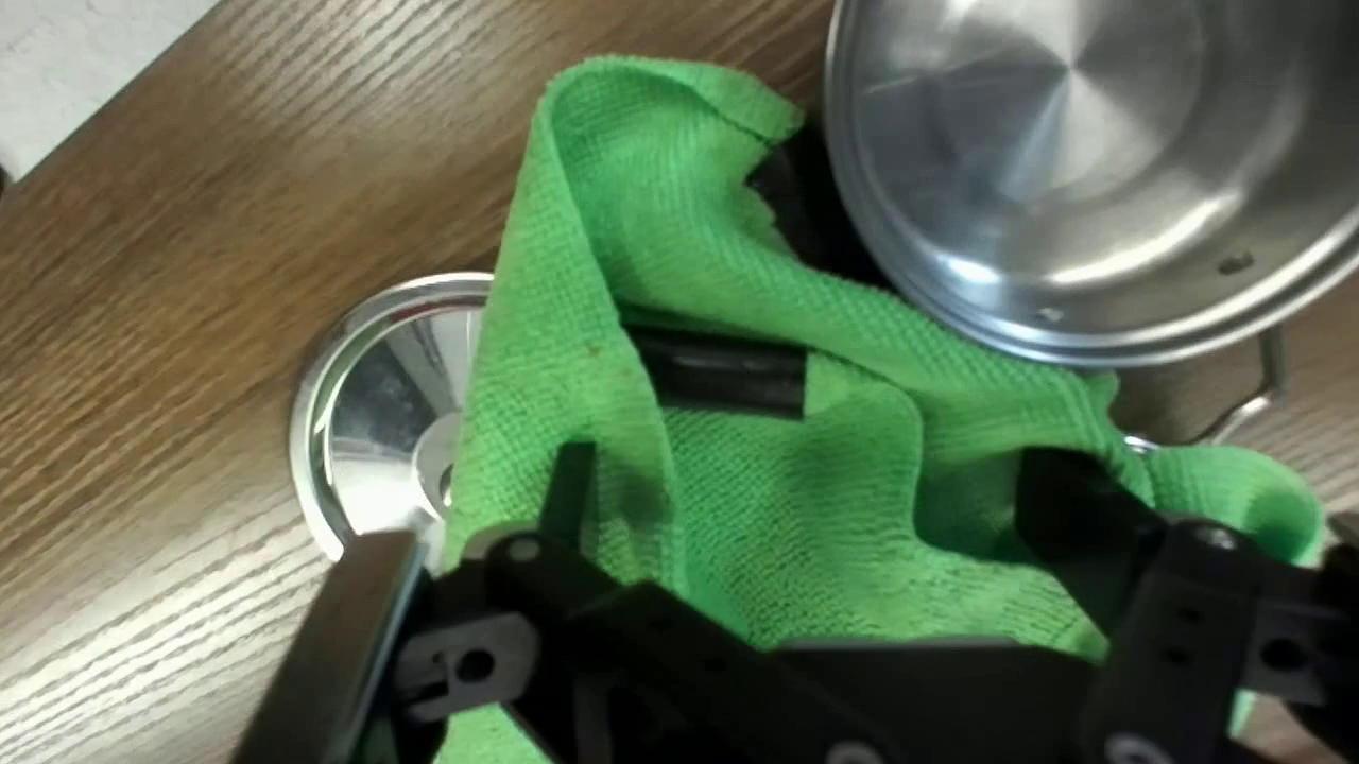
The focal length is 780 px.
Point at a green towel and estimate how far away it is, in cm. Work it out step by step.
Position in the image: (819, 523)
Endpoints: (492, 290), (1320, 514)
Apparent span = √((1320 − 492)² + (514 − 290)²) = 858 px
Actual span ≈ 15.8 cm
Distance = focal length × actual span ÷ apparent span = 780 × 15.8 ÷ 858 = 14.4 cm
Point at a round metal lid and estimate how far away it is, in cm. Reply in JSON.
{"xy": [384, 383], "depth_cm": 18.2}
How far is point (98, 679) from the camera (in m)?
0.223
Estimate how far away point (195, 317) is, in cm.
18.0
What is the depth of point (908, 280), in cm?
13.5
